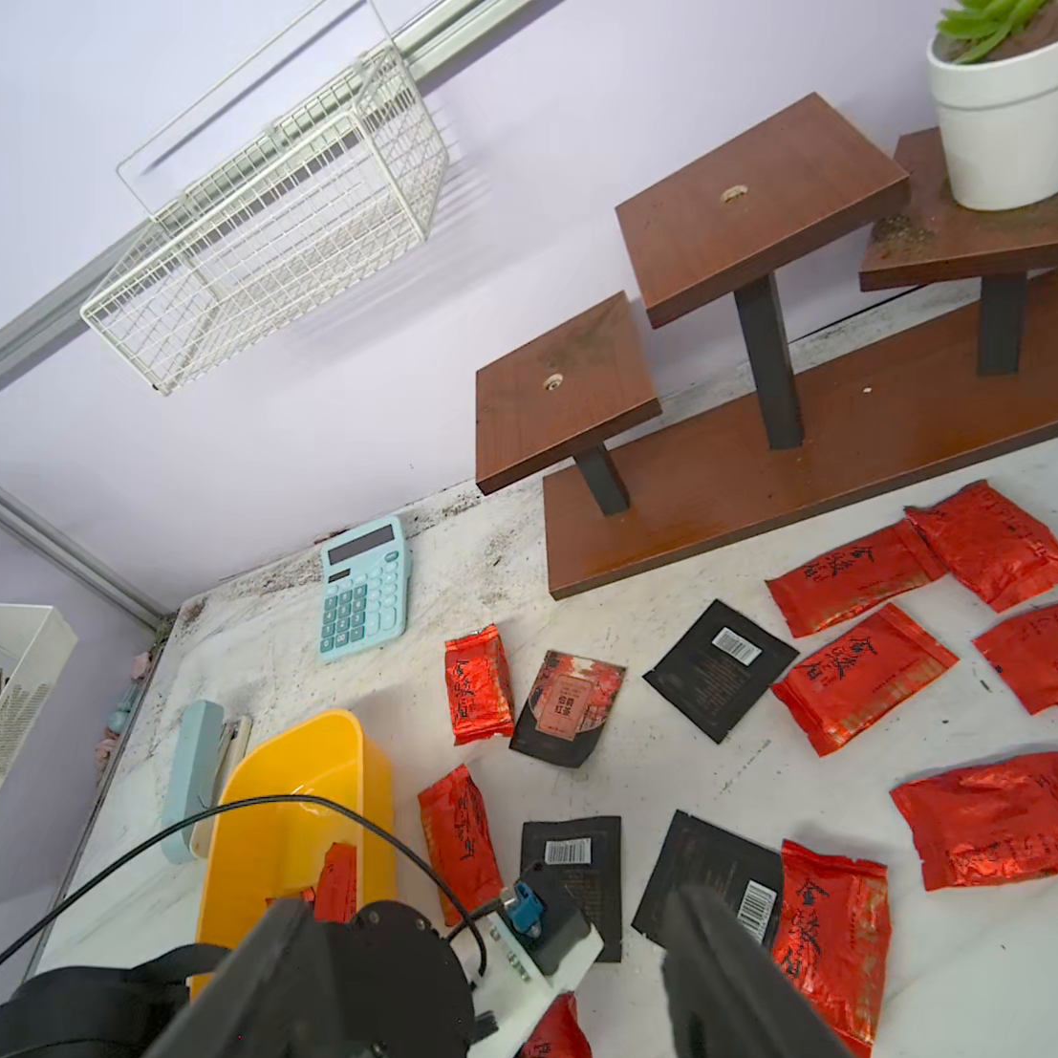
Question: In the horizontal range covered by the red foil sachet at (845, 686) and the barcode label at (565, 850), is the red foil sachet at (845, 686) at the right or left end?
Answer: right

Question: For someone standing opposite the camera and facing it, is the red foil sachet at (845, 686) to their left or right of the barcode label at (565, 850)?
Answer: left

